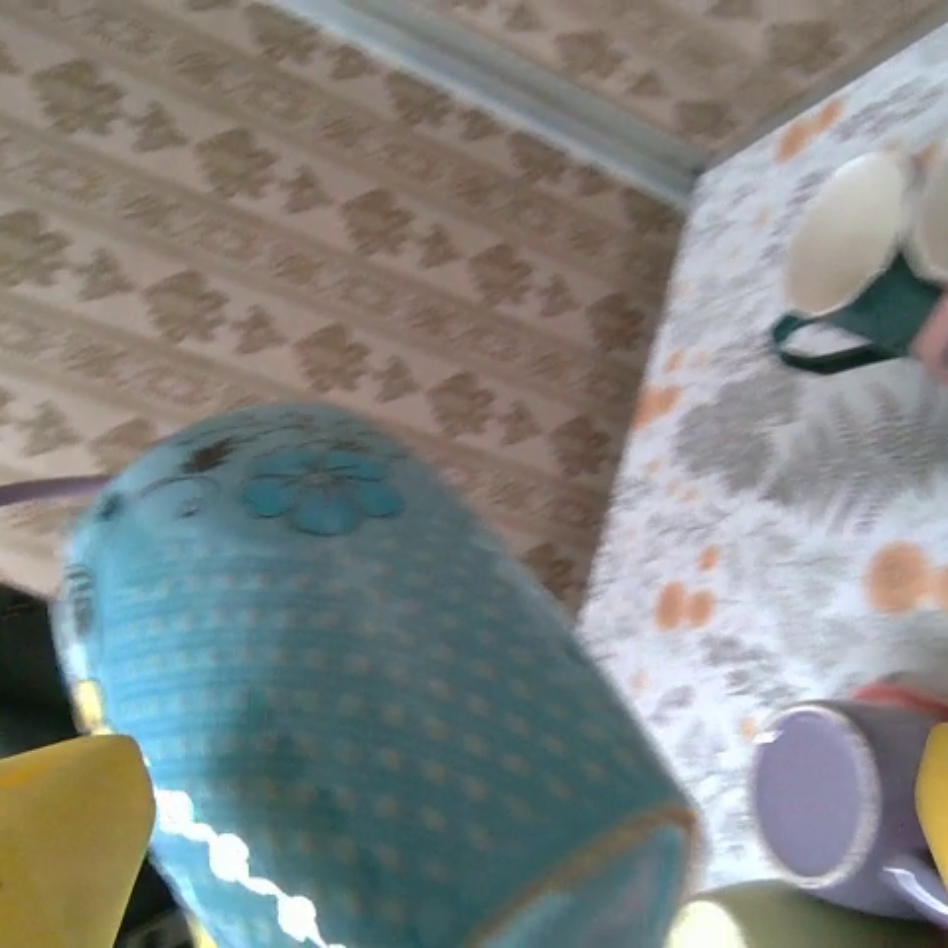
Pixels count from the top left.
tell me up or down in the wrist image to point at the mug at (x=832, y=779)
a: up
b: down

b: down

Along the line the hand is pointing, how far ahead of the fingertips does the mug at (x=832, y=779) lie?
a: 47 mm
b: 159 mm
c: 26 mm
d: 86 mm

b: 159 mm

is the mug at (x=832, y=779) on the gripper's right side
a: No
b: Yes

b: Yes

